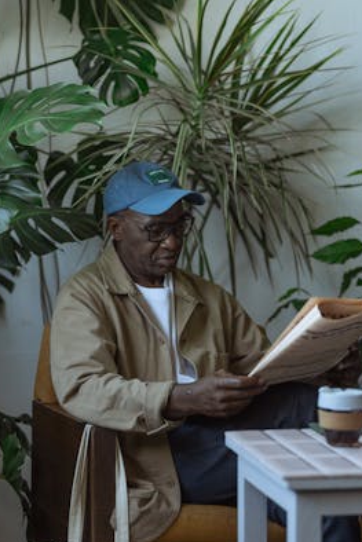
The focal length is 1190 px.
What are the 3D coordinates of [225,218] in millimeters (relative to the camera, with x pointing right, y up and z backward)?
(118, 142, -3189)

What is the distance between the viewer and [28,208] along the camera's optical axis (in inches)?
96.4

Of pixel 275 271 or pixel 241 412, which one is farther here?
pixel 275 271

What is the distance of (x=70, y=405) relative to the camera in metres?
2.43

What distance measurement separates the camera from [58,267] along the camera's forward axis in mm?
3483

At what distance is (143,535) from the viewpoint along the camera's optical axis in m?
2.41

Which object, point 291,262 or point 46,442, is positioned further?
point 291,262

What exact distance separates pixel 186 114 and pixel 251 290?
0.67 metres

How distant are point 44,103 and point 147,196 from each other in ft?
1.30

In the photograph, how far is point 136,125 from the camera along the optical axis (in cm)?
318

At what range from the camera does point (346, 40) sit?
363 cm

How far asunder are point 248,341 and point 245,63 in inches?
39.2

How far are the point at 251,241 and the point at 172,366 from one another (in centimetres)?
99

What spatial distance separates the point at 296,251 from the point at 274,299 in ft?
0.54

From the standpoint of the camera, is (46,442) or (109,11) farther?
(109,11)

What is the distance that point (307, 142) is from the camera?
3611 mm

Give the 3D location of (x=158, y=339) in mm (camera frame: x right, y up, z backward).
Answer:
(-49, -153, -2674)

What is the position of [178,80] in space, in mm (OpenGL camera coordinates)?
(-7, 528, -3291)

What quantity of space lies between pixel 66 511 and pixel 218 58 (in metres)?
1.35

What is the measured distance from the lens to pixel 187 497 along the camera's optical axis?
8.31 feet

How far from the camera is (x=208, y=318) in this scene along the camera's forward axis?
2.80 metres
